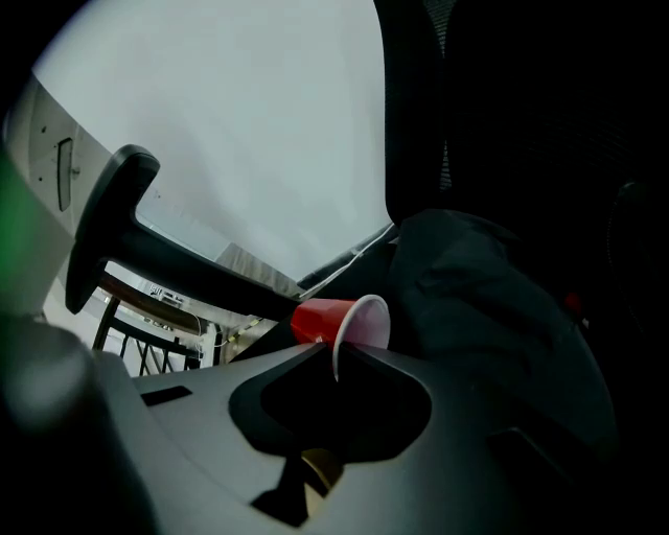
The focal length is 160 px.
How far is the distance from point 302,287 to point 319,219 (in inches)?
16.45

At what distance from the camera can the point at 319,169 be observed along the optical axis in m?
0.444

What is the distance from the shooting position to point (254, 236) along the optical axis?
0.573m

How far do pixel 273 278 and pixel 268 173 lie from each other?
0.881 meters

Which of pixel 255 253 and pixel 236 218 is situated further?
pixel 255 253

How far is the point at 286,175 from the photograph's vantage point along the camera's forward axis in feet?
1.431

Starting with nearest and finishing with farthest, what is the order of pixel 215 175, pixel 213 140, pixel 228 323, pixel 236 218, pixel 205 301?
pixel 205 301 → pixel 213 140 → pixel 215 175 → pixel 236 218 → pixel 228 323

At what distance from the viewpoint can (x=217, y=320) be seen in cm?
145.9

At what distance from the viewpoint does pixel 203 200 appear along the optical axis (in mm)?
417

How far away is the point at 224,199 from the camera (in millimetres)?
438

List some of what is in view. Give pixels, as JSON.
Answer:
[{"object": "red cup", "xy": [336, 318]}]

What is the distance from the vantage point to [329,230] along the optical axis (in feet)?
2.053

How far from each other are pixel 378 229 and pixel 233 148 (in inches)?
23.88

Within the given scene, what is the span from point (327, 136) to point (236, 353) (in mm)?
1407

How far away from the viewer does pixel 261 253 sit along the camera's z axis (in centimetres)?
64.1

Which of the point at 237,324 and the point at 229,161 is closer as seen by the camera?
the point at 229,161

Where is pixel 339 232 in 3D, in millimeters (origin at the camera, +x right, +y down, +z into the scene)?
(34, -137, 642)

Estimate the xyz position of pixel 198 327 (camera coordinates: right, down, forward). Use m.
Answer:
(-1.259, 0.588, 1.179)
